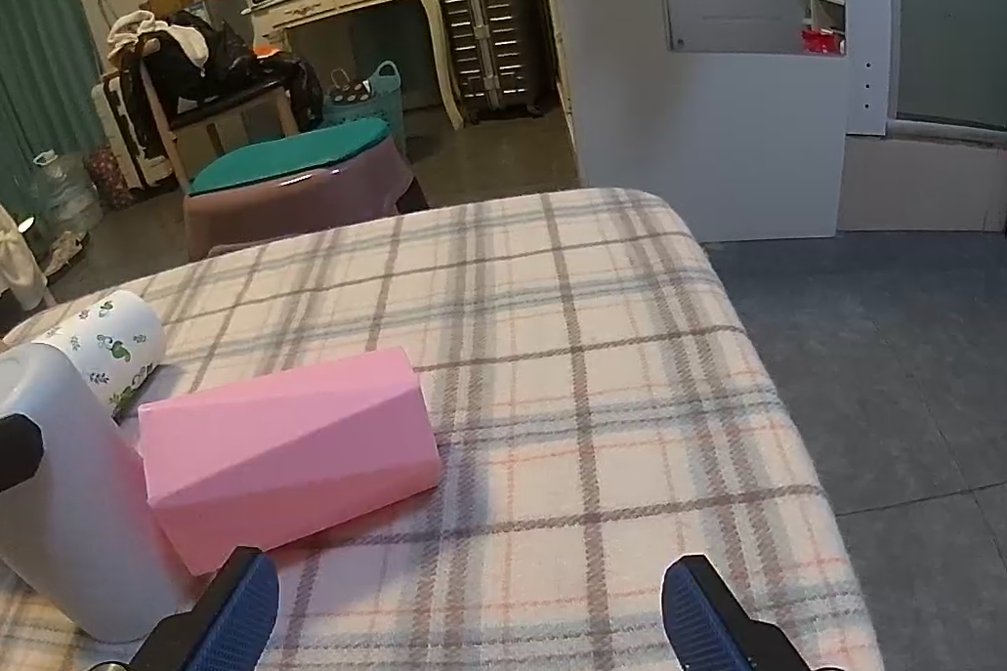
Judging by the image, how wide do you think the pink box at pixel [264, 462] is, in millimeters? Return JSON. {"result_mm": 55}
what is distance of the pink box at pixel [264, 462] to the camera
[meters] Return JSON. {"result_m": 0.179}
